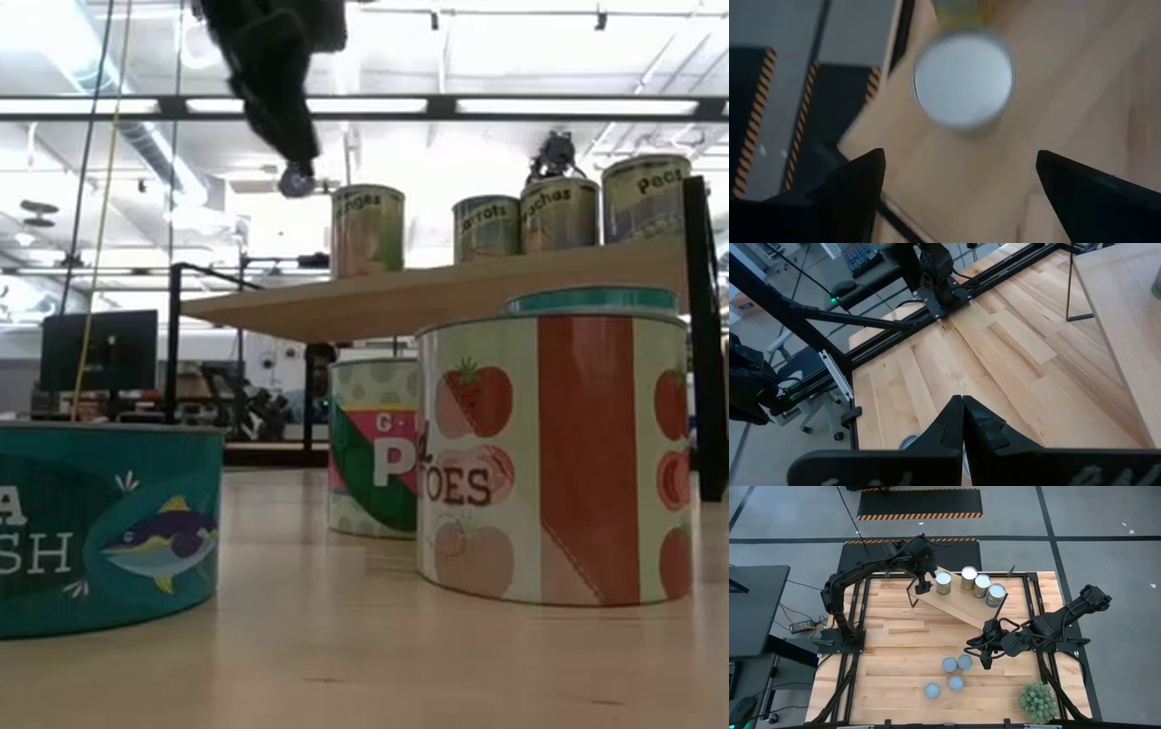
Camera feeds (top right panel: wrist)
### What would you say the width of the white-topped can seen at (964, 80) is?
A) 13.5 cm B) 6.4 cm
B) 6.4 cm

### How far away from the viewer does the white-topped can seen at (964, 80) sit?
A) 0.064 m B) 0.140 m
B) 0.140 m

